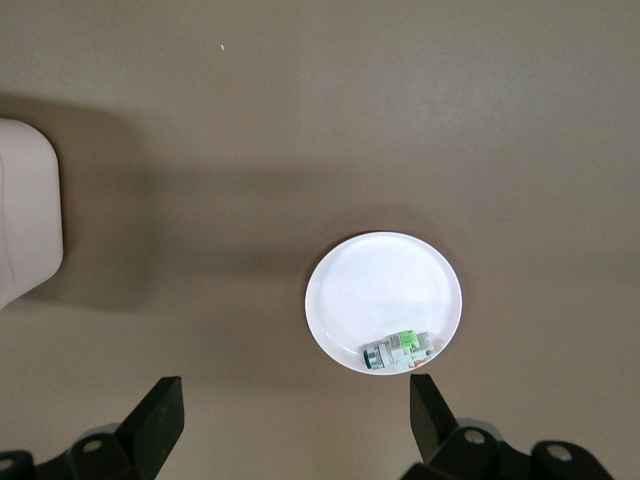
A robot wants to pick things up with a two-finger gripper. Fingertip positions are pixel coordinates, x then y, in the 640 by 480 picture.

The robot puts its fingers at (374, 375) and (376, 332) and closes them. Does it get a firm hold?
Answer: Yes

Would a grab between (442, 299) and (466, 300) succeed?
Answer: Yes

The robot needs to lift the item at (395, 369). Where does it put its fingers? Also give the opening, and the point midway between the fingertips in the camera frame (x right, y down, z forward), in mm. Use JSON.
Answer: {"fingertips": [[385, 382], [388, 319]], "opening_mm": 90, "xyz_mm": [81, 138, 484]}

